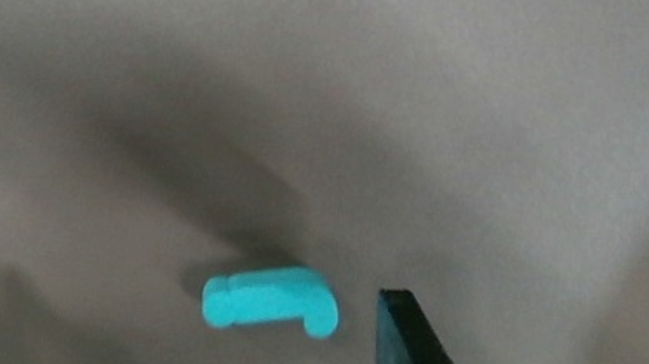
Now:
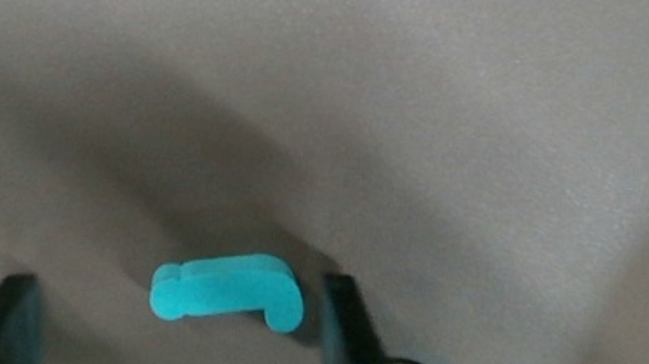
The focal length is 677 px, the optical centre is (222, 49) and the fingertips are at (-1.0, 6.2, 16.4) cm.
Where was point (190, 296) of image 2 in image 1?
[238, 306]
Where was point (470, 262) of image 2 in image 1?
[483, 250]
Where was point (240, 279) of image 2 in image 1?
[282, 290]
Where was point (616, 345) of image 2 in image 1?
[627, 332]
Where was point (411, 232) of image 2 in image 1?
[426, 219]
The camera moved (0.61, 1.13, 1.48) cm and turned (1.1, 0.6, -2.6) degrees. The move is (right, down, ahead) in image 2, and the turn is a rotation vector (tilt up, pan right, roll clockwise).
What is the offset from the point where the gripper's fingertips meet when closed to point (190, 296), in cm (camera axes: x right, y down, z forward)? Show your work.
In image 1: (238, 306)
Lens distortion: small
With the camera's turn undone = (238, 306) rotated by (-1.1, -0.6, 2.6) degrees = (219, 321)
Disparity in x = 219 − 190 = 29 px
Pixels from centre = 219 − 222 = -3 px
Depth = (focal length × move right − pixels from centre × move ahead) ÷ disparity = (677 × 0.61 − (-3) × 1.48) ÷ 29 = (412.97 − (-4.44)) ÷ 29 = 417.41 ÷ 29 = 14.4 cm
Right of the camera = (x − centre x) × depth ÷ focal length = (190 − 222) × 14.4 ÷ 677 = -0.7 cm
Down from the camera = (y − centre y) × depth ÷ focal length = (296 − 49) × 14.4 ÷ 677 = 5.3 cm
From the fingertips = (right, down, depth) − fingertips = (-0.7, 5.3, 14.4) − (-1.0, 6.2, 16.4) = (0.3, -0.9, -2.0) cm
Would the fingertips close on that exact spot? maybe
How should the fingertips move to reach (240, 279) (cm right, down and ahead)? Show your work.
In image 1: (282, 290)
Lens distortion: small
With the camera's turn undone = (282, 290) rotated by (-1.1, -0.6, 2.6) degrees = (264, 307)
Disparity in y = 307 − 279 = 28 px
Pixels from centre = 307 − 49 = 258 px
Depth = (focal length × move down − pixels from centre × move ahead) ÷ disparity = (677 × 1.13 − 258 × 1.48) ÷ 28 = (765.01 − 381.84) ÷ 28 = 383.17 ÷ 28 = 13.7 cm
Right of the camera = (x − centre x) × depth ÷ focal length = (240 − 222) × 13.7 ÷ 677 = 0.4 cm
Down from the camera = (y − centre y) × depth ÷ focal length = (279 − 49) × 13.7 ÷ 677 = 4.7 cm
From the fingertips = (right, down, depth) − fingertips = (0.4, 4.7, 13.7) − (-1.0, 6.2, 16.4) = (1.4, -1.5, -2.7) cm
Would the fingertips close on that exact spot? maybe
